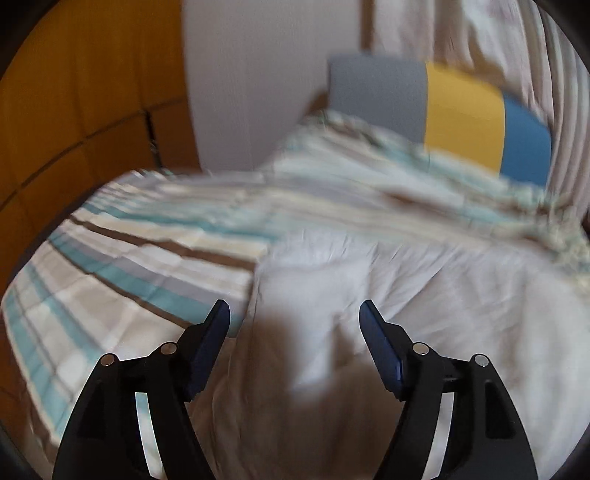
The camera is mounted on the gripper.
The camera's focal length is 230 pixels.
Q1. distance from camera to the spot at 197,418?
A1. 12.2cm

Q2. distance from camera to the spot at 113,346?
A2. 15.6cm

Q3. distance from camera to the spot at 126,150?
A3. 84.2cm

